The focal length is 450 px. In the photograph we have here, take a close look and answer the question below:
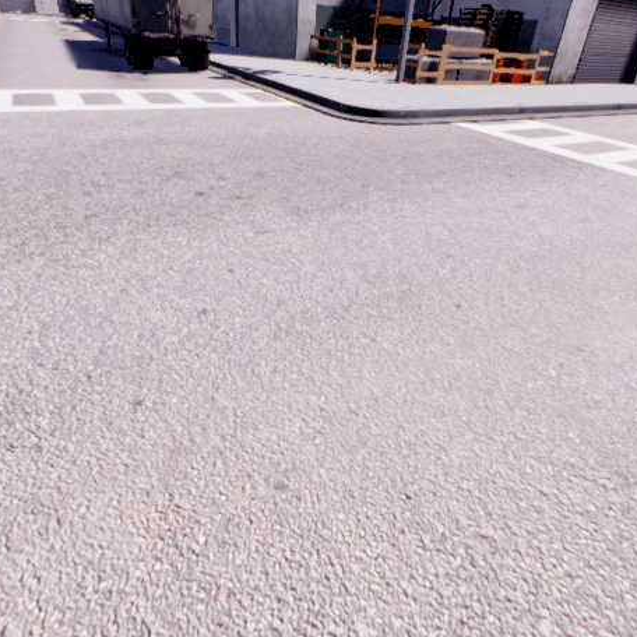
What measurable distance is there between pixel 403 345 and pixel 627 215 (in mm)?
4702

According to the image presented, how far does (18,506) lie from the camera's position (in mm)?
2103

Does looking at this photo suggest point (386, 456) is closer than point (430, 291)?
Yes

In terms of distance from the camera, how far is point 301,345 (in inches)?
125

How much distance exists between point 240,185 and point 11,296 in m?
3.23

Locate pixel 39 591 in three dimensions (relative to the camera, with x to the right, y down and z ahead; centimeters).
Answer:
(-108, 105, 184)

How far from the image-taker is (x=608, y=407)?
9.43 ft

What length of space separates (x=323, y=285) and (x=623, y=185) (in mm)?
6229

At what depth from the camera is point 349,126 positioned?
9.62 metres

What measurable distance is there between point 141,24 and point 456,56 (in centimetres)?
1096

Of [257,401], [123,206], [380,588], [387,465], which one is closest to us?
[380,588]

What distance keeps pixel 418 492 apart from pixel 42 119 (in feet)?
31.3

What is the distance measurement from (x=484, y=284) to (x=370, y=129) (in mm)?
6690

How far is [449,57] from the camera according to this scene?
50.9 feet

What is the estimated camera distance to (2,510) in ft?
6.83

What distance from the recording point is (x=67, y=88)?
11.3m

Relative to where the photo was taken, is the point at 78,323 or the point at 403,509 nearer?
the point at 403,509

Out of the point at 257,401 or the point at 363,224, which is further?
the point at 363,224

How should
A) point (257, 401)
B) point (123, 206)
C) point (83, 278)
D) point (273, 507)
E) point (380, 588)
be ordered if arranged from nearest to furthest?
point (380, 588) → point (273, 507) → point (257, 401) → point (83, 278) → point (123, 206)

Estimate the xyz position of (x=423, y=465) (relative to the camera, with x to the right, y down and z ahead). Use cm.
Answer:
(56, 76, 242)

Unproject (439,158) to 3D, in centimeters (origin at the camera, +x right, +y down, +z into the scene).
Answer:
(217, -288, 778)

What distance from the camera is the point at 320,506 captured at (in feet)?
7.22

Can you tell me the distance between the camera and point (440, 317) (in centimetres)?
358
